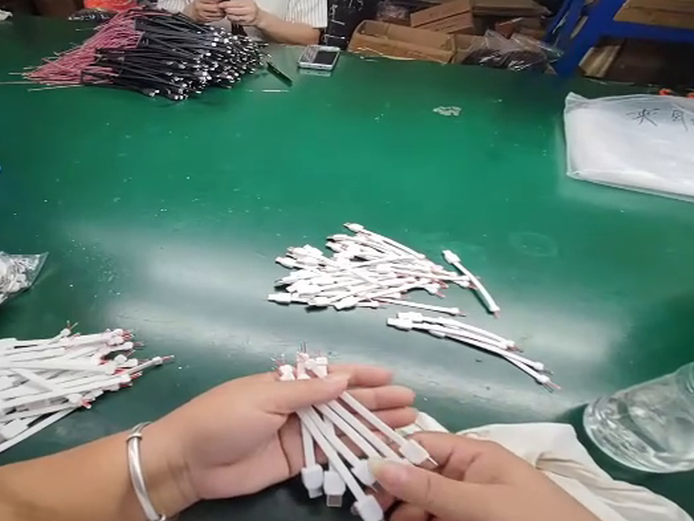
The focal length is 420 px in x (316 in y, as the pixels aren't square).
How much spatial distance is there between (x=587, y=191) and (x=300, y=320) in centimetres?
49.1

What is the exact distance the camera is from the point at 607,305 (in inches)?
18.38

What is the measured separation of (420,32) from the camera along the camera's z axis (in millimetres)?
2084

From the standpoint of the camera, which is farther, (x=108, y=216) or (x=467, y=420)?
(x=108, y=216)

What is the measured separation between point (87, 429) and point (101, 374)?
0.156 ft

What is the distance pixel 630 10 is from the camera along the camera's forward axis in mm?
1776

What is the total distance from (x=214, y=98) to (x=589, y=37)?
193.5 centimetres

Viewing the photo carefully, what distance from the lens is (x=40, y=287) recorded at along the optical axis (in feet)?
1.14

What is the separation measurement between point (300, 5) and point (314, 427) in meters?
1.27

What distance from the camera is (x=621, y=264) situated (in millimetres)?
519

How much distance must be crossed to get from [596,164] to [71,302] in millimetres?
721

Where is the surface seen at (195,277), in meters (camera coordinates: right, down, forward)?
(-0.147, 0.023, 0.384)

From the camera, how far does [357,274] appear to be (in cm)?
41.0

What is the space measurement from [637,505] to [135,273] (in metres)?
0.42

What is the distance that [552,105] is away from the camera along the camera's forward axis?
2.869 feet

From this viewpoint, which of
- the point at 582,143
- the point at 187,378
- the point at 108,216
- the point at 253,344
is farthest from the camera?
the point at 582,143

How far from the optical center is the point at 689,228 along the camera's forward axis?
60.4cm

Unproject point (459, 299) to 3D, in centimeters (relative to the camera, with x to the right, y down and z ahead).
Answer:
(10.2, 4.9, 42.5)

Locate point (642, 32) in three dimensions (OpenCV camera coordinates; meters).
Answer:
(1.135, -1.190, 1.842)

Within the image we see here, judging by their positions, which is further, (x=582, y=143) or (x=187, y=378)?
(x=582, y=143)

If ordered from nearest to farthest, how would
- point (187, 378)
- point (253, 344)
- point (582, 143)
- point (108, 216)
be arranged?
point (187, 378) < point (253, 344) < point (108, 216) < point (582, 143)

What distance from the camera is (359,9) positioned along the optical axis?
2.15 metres

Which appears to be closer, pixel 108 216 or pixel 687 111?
pixel 108 216
